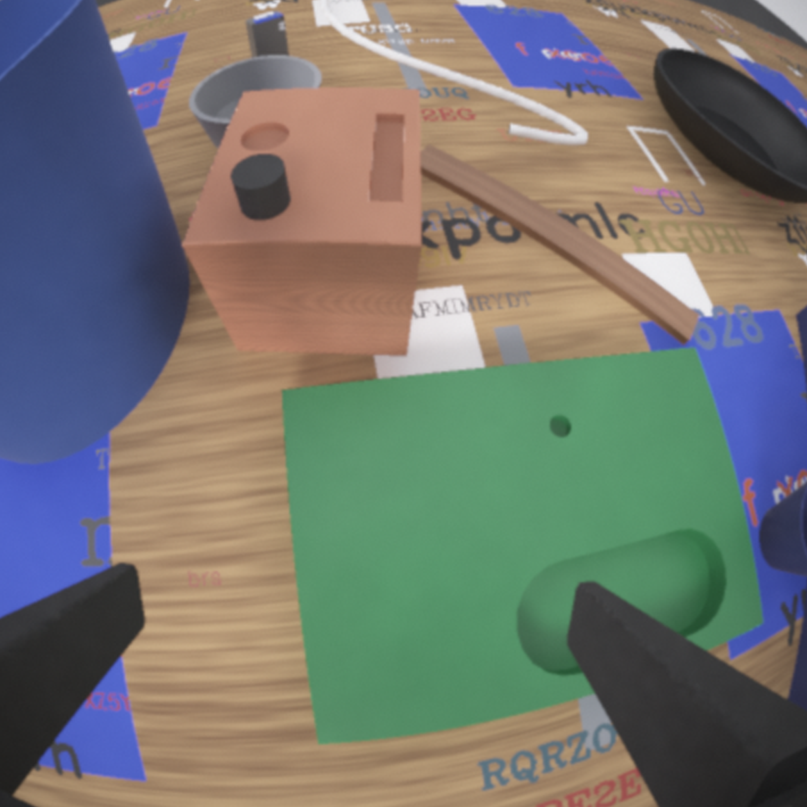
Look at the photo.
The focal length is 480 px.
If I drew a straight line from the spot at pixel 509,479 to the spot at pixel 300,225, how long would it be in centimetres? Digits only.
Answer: 10.6
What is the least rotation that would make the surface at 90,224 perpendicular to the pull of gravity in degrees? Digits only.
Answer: 88
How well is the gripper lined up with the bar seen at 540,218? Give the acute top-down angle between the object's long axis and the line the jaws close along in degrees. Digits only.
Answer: 37
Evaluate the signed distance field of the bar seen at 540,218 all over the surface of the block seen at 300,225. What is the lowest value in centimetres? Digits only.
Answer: 2.4
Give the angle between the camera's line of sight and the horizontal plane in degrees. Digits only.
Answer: 69
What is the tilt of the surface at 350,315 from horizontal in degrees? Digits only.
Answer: 90
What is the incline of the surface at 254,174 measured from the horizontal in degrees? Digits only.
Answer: 0
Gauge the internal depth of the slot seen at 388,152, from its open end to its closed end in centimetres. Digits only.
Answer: 0.4
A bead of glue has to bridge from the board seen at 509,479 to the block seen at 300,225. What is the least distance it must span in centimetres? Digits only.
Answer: 1.5
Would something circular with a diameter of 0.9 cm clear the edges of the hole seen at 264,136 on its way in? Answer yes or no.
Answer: Yes.
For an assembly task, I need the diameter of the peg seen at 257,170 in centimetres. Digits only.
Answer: 1.6
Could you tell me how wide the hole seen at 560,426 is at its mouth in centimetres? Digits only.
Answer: 0.9
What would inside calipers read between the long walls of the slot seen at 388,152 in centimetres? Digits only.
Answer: 1.0
